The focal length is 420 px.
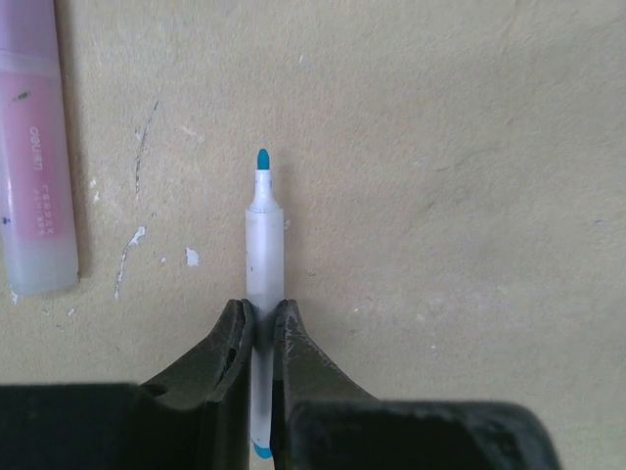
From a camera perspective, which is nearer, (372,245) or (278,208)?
(278,208)

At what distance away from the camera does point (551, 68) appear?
15.2 centimetres

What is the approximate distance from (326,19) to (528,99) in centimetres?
7.7

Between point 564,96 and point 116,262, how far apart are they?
0.572ft

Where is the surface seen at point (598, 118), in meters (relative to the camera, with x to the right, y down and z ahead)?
(0.102, -0.041, 0.155)

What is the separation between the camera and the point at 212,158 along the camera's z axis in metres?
0.151

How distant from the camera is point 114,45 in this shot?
0.143 metres

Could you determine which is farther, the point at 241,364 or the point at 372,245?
the point at 372,245

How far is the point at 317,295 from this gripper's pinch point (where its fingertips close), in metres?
0.022

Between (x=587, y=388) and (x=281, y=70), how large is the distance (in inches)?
6.76

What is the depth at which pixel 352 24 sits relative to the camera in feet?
0.479

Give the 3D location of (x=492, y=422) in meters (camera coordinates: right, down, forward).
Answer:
(0.014, 0.014, 0.033)

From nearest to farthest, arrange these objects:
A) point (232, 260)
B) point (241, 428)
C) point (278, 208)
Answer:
point (241, 428)
point (278, 208)
point (232, 260)

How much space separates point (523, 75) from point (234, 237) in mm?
118

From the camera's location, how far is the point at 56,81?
0.137 meters

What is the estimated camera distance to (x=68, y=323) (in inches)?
6.26

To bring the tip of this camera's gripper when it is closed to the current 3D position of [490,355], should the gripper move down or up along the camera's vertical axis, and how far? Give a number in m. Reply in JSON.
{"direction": "down", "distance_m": 0.022}

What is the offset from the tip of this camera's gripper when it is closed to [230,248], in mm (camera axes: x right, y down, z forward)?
(-16, -20, 10)

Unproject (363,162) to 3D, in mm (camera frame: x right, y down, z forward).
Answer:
(18, -26, 154)

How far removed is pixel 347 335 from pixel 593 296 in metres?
0.096

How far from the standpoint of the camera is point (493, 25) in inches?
5.84

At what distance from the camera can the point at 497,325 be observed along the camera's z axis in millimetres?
167

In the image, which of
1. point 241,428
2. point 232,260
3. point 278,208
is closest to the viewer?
point 241,428

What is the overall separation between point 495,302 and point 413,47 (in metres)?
0.099

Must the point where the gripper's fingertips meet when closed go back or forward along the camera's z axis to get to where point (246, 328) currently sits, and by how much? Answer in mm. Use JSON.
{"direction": "back", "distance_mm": 36}

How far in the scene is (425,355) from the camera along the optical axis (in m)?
0.168
